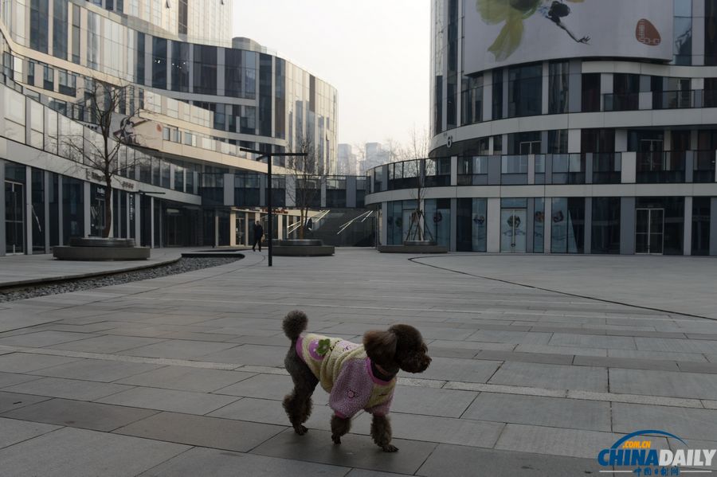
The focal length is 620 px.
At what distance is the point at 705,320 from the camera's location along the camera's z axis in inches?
382

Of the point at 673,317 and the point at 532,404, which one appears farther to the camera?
the point at 673,317

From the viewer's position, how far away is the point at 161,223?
171ft

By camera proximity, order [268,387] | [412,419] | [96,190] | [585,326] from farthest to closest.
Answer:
[96,190] > [585,326] > [268,387] > [412,419]

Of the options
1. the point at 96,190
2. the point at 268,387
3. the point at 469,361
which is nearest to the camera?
the point at 268,387

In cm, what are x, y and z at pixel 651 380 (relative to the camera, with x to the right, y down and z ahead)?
(270, 131, 576)

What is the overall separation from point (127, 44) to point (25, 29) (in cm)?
1458

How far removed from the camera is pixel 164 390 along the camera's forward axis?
17.5 ft

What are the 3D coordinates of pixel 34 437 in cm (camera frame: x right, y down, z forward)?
(-214, 131, 411)

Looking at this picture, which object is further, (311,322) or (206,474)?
(311,322)

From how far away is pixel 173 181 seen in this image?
5241 centimetres

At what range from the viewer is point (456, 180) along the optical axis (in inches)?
1678

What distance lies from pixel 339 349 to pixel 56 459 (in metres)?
1.80

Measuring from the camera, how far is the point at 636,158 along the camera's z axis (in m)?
39.2

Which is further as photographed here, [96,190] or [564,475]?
[96,190]

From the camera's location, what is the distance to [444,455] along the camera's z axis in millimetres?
3787

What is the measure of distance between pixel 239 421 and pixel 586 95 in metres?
42.0

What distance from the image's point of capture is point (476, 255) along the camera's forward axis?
118 ft

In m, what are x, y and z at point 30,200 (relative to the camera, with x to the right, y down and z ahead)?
(-15.37, -1.79, 29.22)

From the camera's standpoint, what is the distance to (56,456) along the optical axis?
3758mm

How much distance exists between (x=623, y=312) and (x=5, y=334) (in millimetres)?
9556

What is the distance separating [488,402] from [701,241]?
3921cm

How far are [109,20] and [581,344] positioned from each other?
203ft
